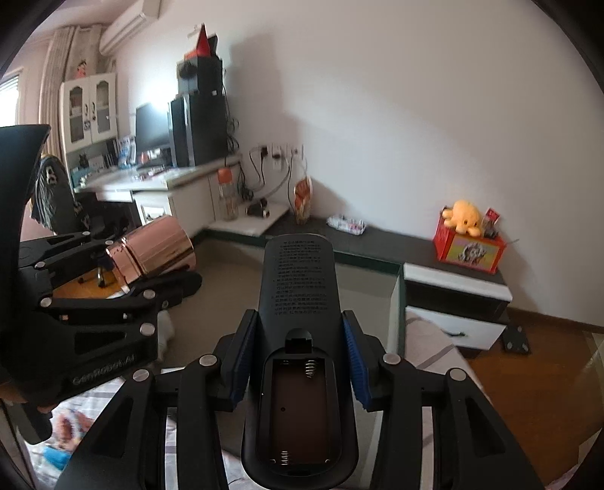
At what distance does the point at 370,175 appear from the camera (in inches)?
40.02

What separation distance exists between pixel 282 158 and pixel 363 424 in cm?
117.4

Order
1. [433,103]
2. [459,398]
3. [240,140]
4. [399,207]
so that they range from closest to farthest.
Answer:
[459,398] → [433,103] → [399,207] → [240,140]

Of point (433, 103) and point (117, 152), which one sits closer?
point (433, 103)

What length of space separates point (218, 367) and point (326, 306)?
59mm

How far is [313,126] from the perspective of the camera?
98.8cm

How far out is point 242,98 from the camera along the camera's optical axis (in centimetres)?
101.1

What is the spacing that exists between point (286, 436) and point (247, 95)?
1337mm

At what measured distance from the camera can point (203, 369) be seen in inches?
2.68

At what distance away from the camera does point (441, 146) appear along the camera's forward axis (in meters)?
0.817

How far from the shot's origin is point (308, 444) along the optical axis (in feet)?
0.192

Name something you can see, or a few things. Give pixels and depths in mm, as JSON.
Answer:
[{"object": "long black plastic remote control", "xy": [298, 302], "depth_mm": 112}]

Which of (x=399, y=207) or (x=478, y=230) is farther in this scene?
(x=399, y=207)

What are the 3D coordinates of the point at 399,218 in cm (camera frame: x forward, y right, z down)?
(107.2, 50.6, -19.6)

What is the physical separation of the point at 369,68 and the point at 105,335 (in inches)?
46.64

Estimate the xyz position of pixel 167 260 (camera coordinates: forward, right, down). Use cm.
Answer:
(12.4, -7.8, 0.2)

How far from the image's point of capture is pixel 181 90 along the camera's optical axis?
2.600 feet

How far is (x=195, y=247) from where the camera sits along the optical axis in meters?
0.307
